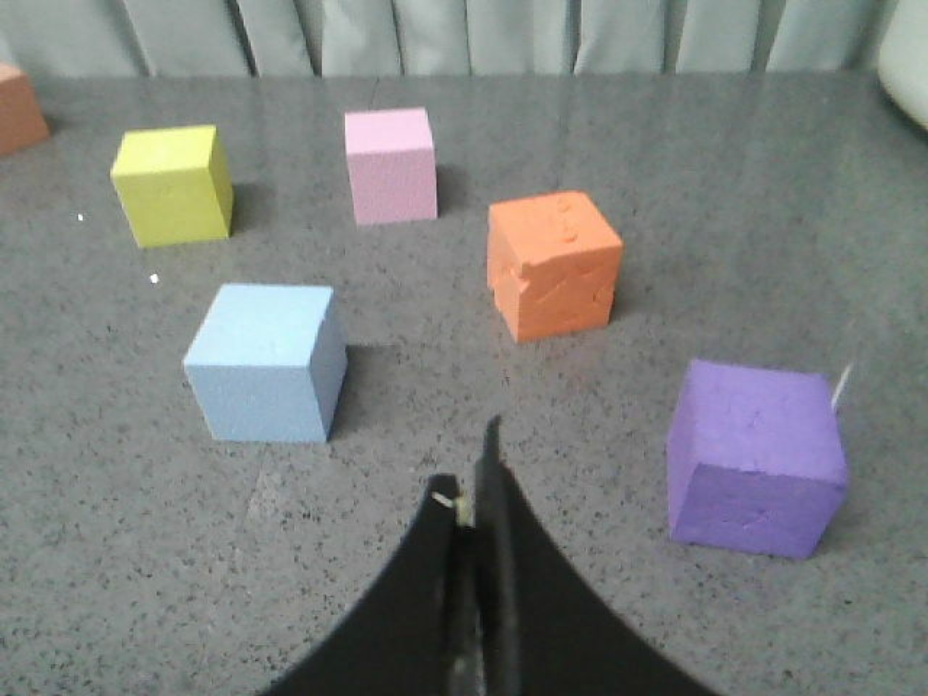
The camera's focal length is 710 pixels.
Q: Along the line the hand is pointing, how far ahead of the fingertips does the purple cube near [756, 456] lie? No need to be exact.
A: That'd be 15 centimeters.
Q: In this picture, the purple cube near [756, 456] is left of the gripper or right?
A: Looks like right.
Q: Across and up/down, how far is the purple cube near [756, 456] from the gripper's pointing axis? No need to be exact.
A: Shift 11 centimeters right and 8 centimeters down.
